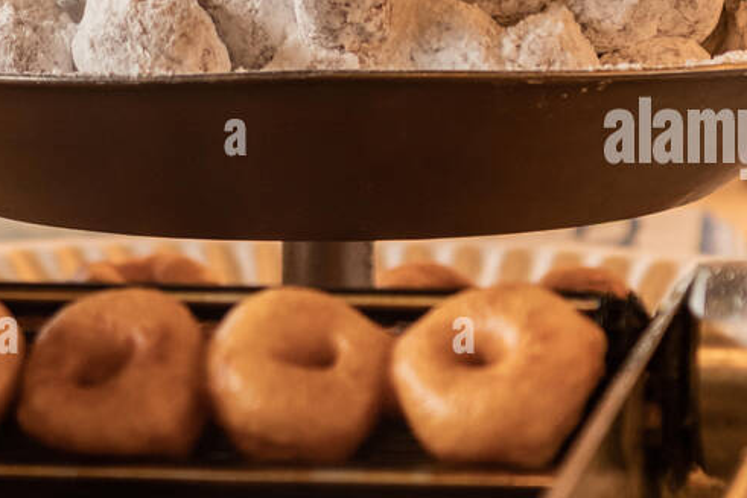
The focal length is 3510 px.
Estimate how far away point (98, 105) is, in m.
1.17
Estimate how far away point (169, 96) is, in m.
1.16
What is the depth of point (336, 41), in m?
1.21
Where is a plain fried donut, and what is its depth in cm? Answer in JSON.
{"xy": [496, 376], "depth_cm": 123.0}
